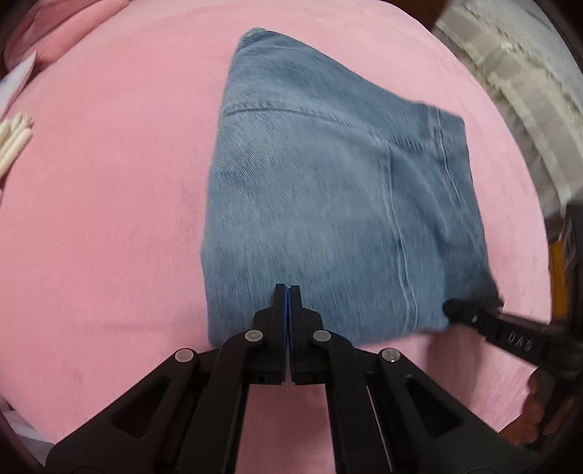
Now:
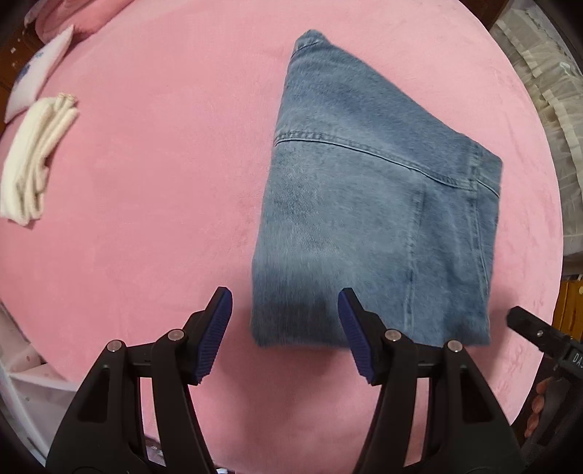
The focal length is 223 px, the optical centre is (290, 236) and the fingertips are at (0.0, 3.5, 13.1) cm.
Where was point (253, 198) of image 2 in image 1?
[200, 185]
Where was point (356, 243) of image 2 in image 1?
[326, 212]
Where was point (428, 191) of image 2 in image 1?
[394, 154]
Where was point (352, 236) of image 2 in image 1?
[320, 204]
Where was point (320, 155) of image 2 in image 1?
[269, 121]
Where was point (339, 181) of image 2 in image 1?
[295, 145]
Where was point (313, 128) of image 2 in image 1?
[259, 97]
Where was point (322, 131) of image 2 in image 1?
[270, 99]
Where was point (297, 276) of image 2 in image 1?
[258, 259]
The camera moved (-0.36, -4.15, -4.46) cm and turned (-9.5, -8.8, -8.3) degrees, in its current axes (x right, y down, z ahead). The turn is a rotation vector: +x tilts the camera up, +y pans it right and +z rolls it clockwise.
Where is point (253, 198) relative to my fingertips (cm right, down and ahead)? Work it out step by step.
Same point in image 1: (200, 185)
Lens distortion: small
Without the rotation = (200, 185) rotated by (9.5, 8.8, 8.3) degrees = (245, 137)
Disparity in y = 137 - 198 = -61 px
Pixels from centre = 137 - 236 = -99 px
Depth = (focal length * move down - pixels from centre * move ahead) / disparity = (223 * (-4.15) - (-99) * (-4.46)) / (-61) = (-925.45 - 441.54) / (-61) = -1366.99 / (-61) = 22.4 cm
Right of the camera = (x - centre x) * depth / focal length = (253 - 290) * 22.4 / 223 = -3.7 cm
Down from the camera = (y - centre y) * depth / focal length = (198 - 236) * 22.4 / 223 = -3.8 cm
Offset = (right, down, depth) - fingertips = (-3.7, -3.8, 22.4) - (0.0, 3.5, 13.1) = (-3.7, -7.3, 9.3) cm
Between the fingers? no
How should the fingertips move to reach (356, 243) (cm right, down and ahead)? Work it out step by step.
Same point in image 1: (326, 212)
Lens distortion: small
Without the rotation = (326, 212) rotated by (9.5, 8.8, 8.3) degrees = (370, 180)
Disparity in y = 180 - 243 = -63 px
Pixels from centre = 180 - 236 = -56 px
Depth = (focal length * move down - pixels from centre * move ahead) / disparity = (223 * (-4.15) - (-56) * (-4.46)) / (-63) = (-925.45 - 249.76) / (-63) = -1175.21 / (-63) = 18.7 cm
Right of the camera ≈ 5.7 cm
Down from the camera ≈ 0.6 cm
Offset = (right, down, depth) - fingertips = (5.7, 0.6, 18.7) - (0.0, 3.5, 13.1) = (5.7, -2.9, 5.6) cm
Between the fingers? no
